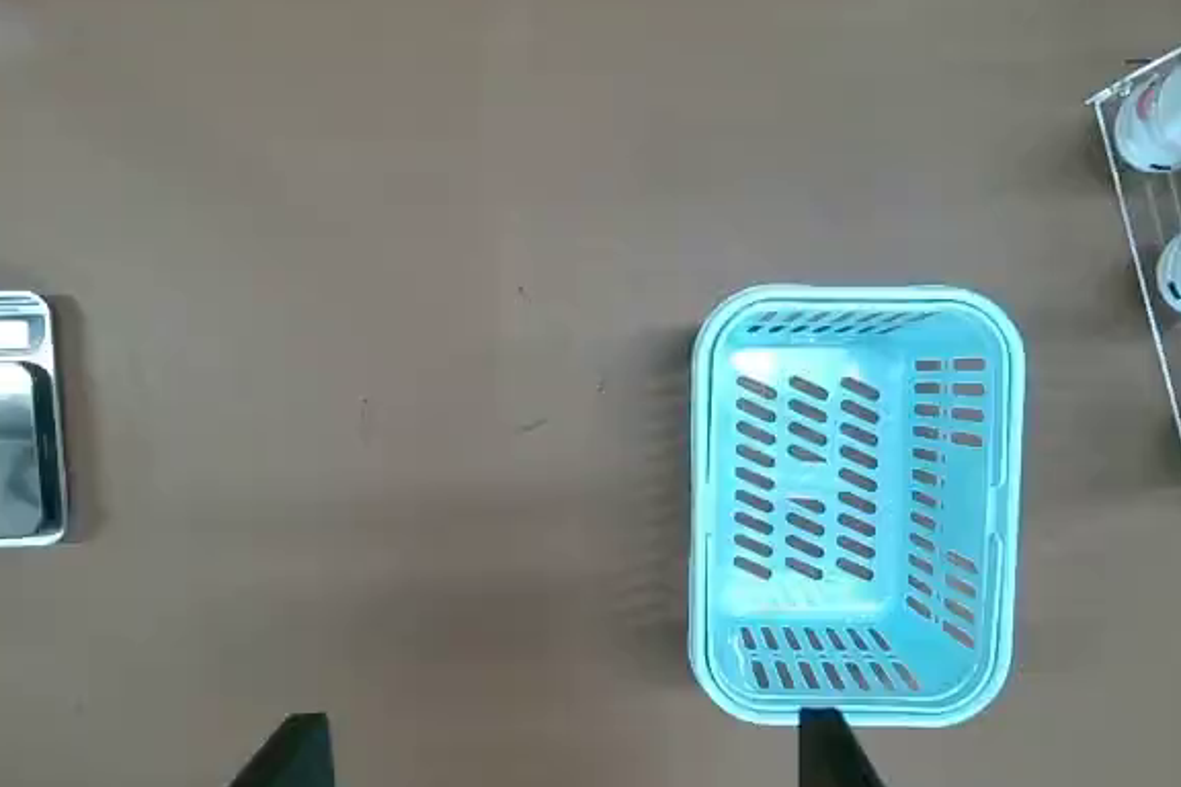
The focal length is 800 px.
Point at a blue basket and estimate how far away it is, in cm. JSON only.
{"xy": [853, 503], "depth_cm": 63.9}
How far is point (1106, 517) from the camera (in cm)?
63.5
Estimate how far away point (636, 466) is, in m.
0.642
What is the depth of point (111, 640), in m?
0.667
